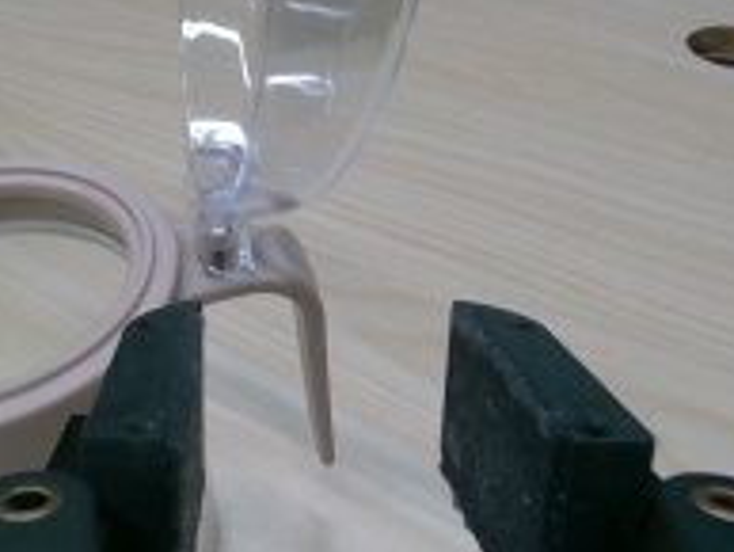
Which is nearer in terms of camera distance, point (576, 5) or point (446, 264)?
point (446, 264)

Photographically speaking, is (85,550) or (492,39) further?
(492,39)

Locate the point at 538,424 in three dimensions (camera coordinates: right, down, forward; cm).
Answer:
(1.6, 1.4, 8.0)

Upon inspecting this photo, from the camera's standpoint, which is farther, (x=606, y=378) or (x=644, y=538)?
(x=606, y=378)

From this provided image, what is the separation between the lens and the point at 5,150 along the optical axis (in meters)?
0.349

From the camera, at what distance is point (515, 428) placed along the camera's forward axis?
0.280ft

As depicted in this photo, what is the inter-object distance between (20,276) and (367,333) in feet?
0.418

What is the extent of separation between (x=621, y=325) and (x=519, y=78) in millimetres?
168

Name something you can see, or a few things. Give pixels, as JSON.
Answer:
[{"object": "hinged clear lid", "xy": [306, 20]}]

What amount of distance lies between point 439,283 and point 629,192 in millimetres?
96

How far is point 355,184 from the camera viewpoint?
337mm

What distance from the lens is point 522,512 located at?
83 mm

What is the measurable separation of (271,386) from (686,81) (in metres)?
0.264

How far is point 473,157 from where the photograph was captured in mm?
355

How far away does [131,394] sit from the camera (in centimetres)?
7.7

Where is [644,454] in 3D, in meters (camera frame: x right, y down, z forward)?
(0.024, 0.016, 0.076)

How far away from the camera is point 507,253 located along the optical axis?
308 mm

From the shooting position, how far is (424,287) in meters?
0.291
